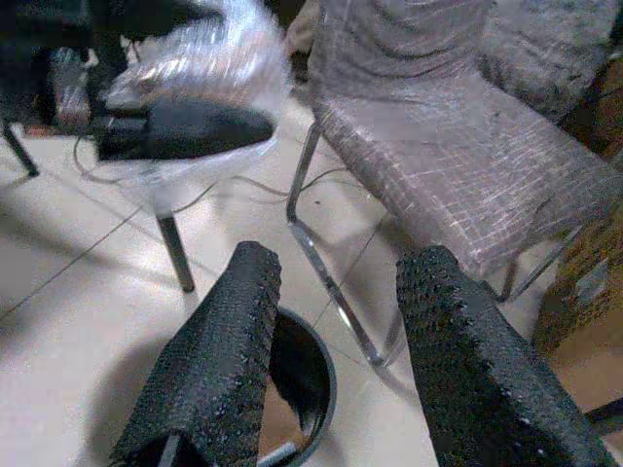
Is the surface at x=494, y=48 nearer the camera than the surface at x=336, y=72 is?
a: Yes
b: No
b
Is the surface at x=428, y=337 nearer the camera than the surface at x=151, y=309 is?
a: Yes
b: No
a
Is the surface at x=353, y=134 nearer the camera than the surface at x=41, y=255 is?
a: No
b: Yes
b
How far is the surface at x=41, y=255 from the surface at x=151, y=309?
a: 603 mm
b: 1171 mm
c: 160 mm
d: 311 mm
d
